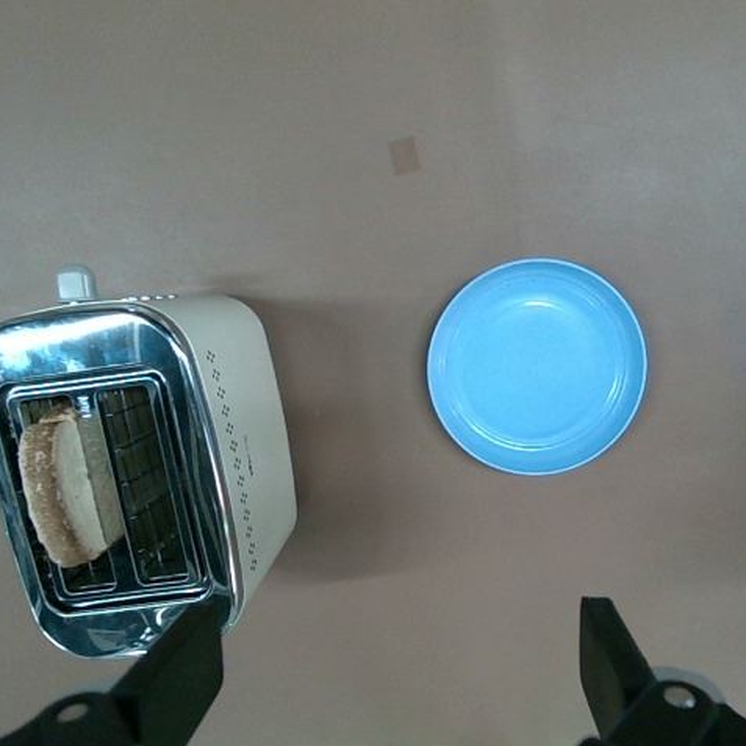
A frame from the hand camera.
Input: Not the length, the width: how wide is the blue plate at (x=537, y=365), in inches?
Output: ~8.0 inches
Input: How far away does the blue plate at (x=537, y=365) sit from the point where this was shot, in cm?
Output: ~56.6 centimetres
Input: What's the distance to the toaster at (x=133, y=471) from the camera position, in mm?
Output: ~435 millimetres
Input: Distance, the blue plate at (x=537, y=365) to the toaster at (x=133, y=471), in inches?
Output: ~13.7 inches
